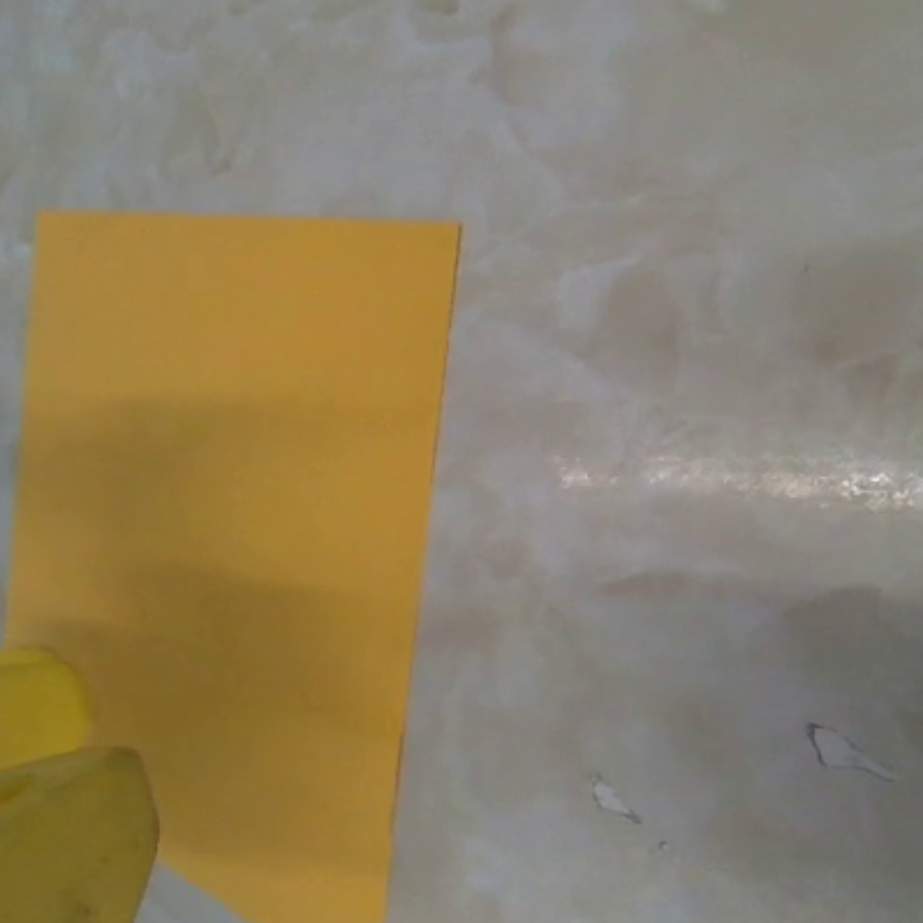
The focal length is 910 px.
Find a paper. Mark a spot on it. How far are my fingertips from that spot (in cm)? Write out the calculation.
Where the fingertips would meet: at (601, 793), depth ≈ 9.3 cm
Paper: at (232, 375), depth ≈ 25.7 cm
Forward = object depth - fingertip depth = 25.7 - 9.3 = 16.4 cm
Right of the fingertips ≈ -10.3 cm
Down from the fingertips ≈ -5.6 cm
Straight-line distance = √(forward² + right² + down²) = √(16.4² + (-10.3)² + (-5.6)²) = 20.2 cm
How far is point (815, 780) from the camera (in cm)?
16.7
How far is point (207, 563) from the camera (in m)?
0.263
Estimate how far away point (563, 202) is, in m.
0.196
